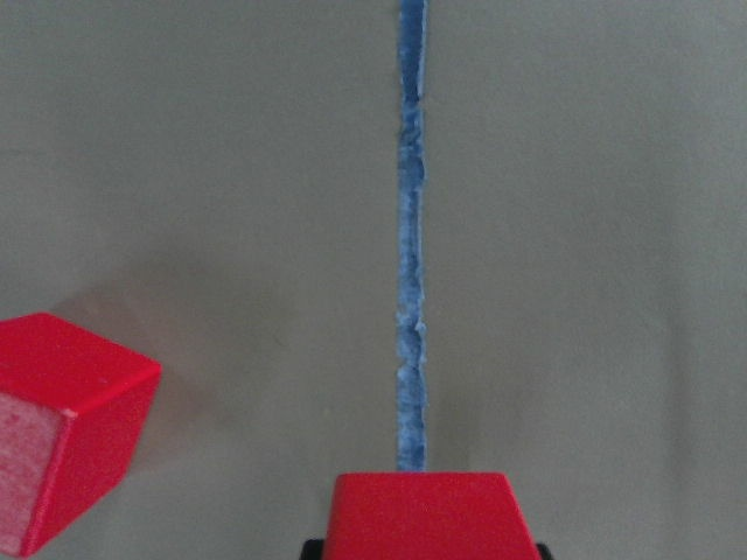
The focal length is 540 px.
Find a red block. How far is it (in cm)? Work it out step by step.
Pixel: (390, 516)
Edges: (330, 516), (522, 516)
Apparent span = 522 - 330 = 192 px
Real span ≈ 4.7 cm
Distance from the camera = focal length × real span / apparent span = 540 × 4.7 / 192 = 13.2 cm
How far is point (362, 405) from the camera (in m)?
0.187
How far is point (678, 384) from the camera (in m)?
0.174
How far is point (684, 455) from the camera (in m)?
0.176
